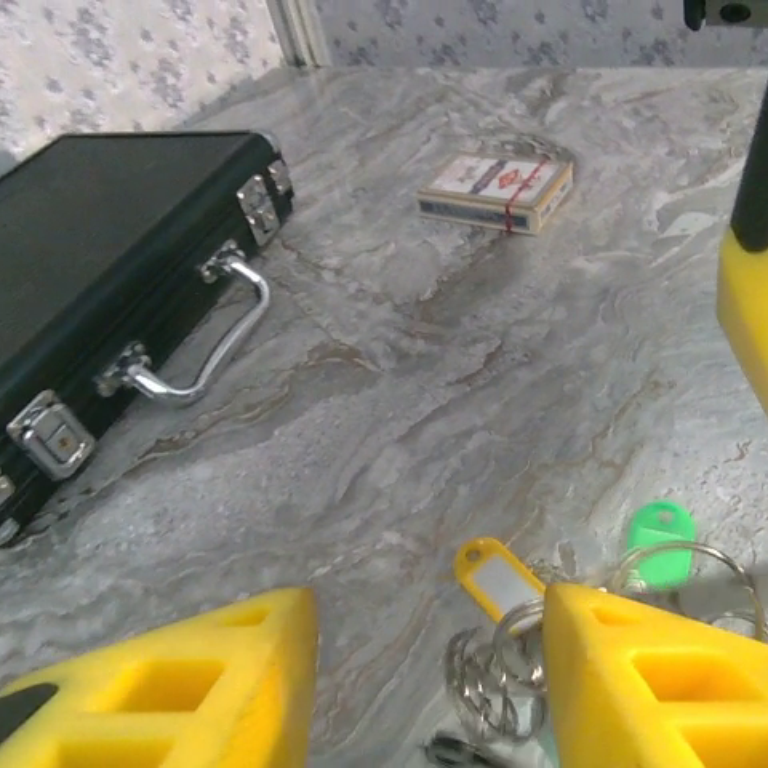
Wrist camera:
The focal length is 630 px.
1. With y growing downward, would a filter keeping objects whose y is greater than the y of the metal handle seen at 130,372 keep the yellow key tag seen at 493,575?
yes
2. Printed on a clear overhead transparency and flipped over, which side of the metal handle would the yellow key tag seen at 493,575 show up on, left or right?
left
3. To drag the metal handle toward the middle of the image, which side of it do you hold, left or right?
right
4. Suppose the case seen at 48,295 gets flicked horizontally so it crosses the whole picture before leaving. Does it go left or right?
right
5. If this photo were flipped upside down, would the metal handle appear below the yellow key tag seen at 493,575?
yes
6. Suppose the planner mirrors the frame horizontally. Which side, left or right, holds the case seen at 48,295?
right
